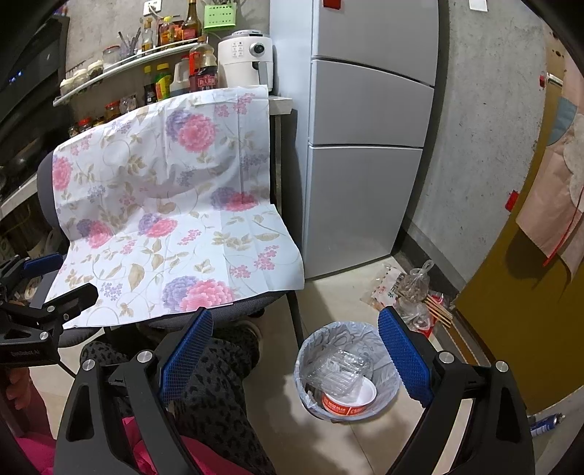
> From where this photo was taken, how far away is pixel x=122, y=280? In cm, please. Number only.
39.1
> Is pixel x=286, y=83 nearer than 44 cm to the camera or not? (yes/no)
no
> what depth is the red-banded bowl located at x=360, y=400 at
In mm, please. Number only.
446
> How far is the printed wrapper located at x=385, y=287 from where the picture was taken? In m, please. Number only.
0.928
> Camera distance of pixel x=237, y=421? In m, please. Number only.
0.283
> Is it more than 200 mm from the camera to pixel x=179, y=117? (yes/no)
yes
